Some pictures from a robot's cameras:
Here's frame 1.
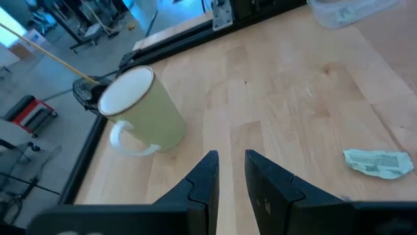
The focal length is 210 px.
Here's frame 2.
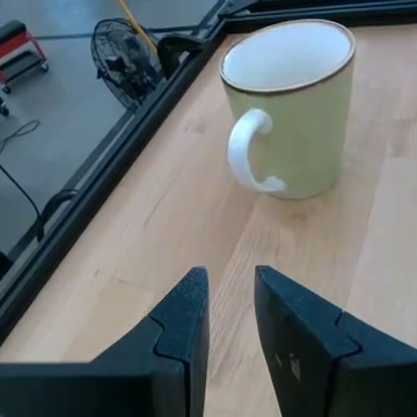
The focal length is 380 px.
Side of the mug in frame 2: right.
